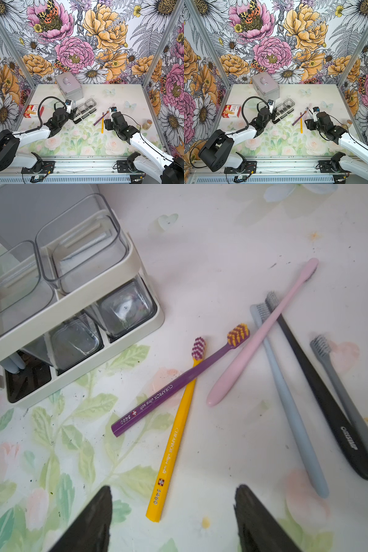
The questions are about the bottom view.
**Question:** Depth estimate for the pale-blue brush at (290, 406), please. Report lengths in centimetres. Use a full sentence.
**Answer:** The pale-blue brush at (290, 406) lies at roughly 20.1 centimetres from the camera.

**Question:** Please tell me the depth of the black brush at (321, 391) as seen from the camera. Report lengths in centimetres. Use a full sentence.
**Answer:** The camera sees the black brush at (321, 391) at a depth of 20.0 centimetres.

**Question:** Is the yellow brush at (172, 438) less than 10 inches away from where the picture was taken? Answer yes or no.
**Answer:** yes

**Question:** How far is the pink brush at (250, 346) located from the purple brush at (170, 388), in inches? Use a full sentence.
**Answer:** The estimated distance from the purple brush at (170, 388) to the pink brush at (250, 346) is 3.7 inches.

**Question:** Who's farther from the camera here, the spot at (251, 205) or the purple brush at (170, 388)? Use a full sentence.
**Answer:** Out of the spot at (251, 205) and the purple brush at (170, 388), the one further from the camera is the spot at (251, 205).

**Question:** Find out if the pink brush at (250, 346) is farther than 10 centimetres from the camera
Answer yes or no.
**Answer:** yes

